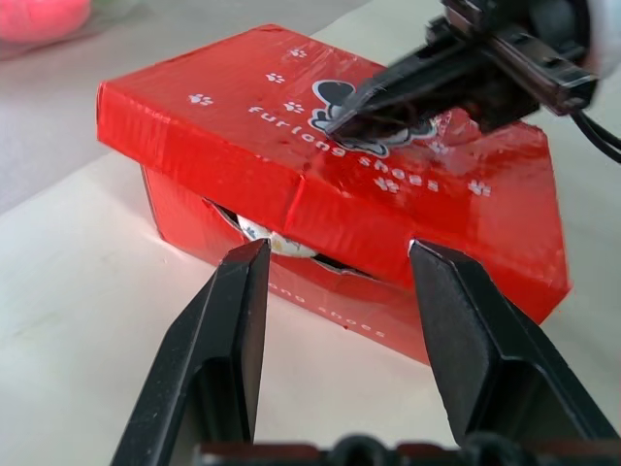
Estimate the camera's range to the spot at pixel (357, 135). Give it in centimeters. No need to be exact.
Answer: Along the camera's viewing axis, the spot at pixel (357, 135) is 18 centimeters out.
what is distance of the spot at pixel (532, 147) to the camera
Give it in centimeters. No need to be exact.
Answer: Looking through the camera, the spot at pixel (532, 147) is about 22 centimeters away.
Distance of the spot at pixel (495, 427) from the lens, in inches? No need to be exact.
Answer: From the lens, the spot at pixel (495, 427) is about 3 inches away.
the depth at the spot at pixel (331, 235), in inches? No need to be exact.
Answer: In this image, the depth of the spot at pixel (331, 235) is roughly 6 inches.
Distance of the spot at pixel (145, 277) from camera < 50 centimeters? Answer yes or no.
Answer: yes
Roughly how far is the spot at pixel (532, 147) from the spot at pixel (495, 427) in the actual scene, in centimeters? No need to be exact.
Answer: distance from the spot at pixel (532, 147) to the spot at pixel (495, 427) is roughly 20 centimeters
